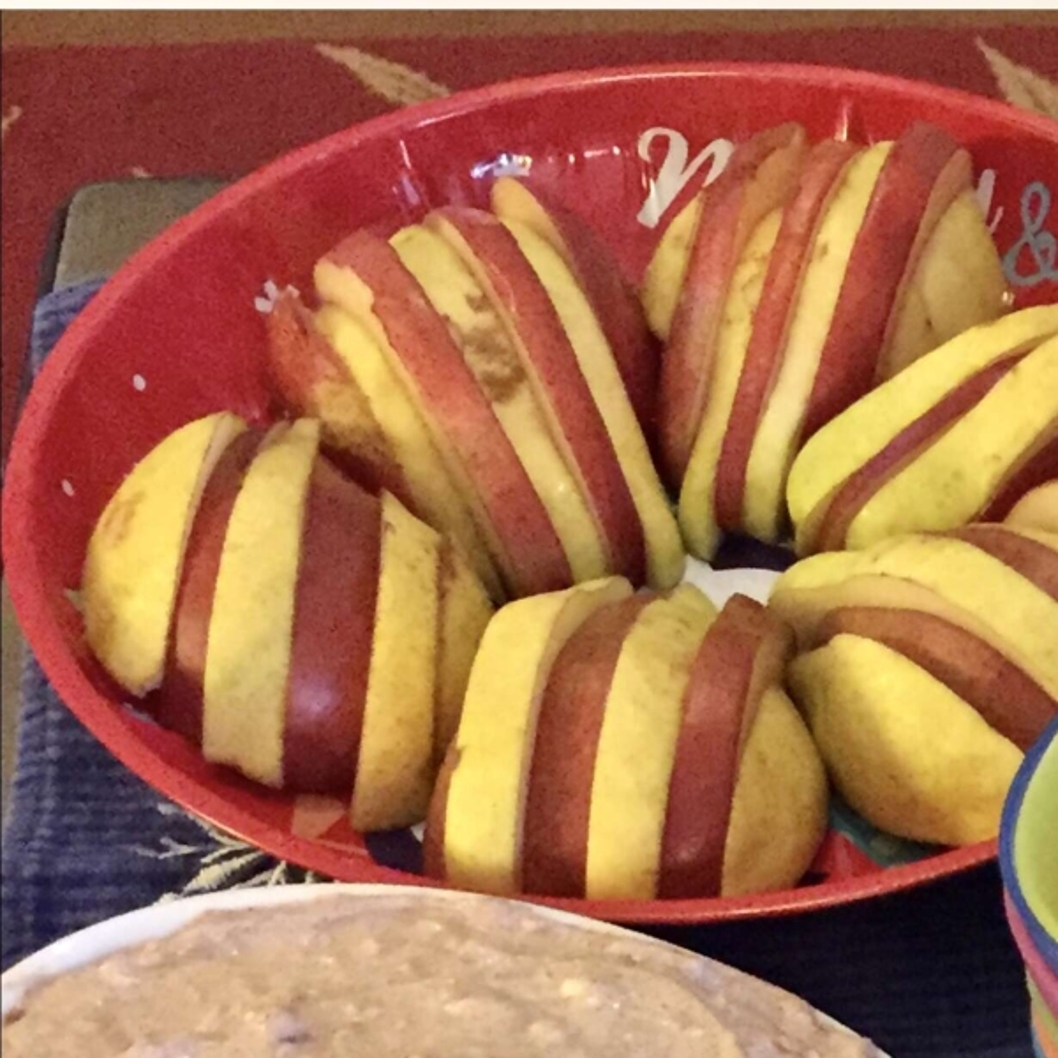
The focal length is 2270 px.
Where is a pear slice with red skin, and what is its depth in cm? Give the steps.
Position in the image: (774, 320)
Opposite edges: (718, 524), (827, 140)
Size in pixels = sqrt((827 - 718)^2 + (524 - 140)^2) = 399 px
Physical size ≈ 7.8 cm
Distance from the camera = focal length * physical size / size in pixels = 2270 * 7.8 / 399 = 44.4 cm
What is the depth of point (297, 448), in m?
0.433
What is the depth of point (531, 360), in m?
0.440
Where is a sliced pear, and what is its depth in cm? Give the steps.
Position in the image: (808, 341)
Opposite edges: (752, 531), (864, 150)
Size in pixels = sqrt((864 - 752)^2 + (531 - 150)^2) = 397 px
Physical size ≈ 7.8 cm
Distance from the camera = focal length * physical size / size in pixels = 2270 * 7.8 / 397 = 44.6 cm
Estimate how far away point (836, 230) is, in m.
0.442
